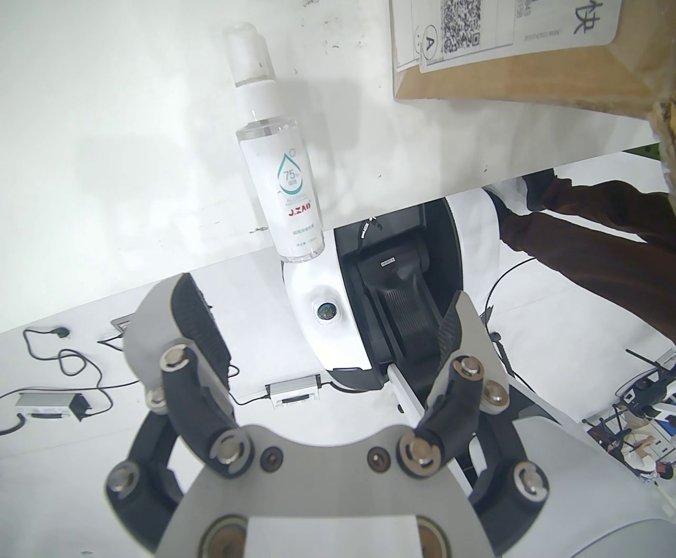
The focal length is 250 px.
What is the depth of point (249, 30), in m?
0.125
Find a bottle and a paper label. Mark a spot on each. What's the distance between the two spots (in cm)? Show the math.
Bottle: at (271, 142), depth ≈ 14.5 cm
Paper label: at (461, 31), depth ≈ 9.9 cm
Gap across the image ≈ 9.4 cm
Depth gap = 14.5 - 9.9 = 4.6 cm
Distance = √(gap across the image² + depth gap²) = √(9.4² + 4.6²) = 10.5 cm
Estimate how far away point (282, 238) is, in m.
0.181
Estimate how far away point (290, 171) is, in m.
0.157
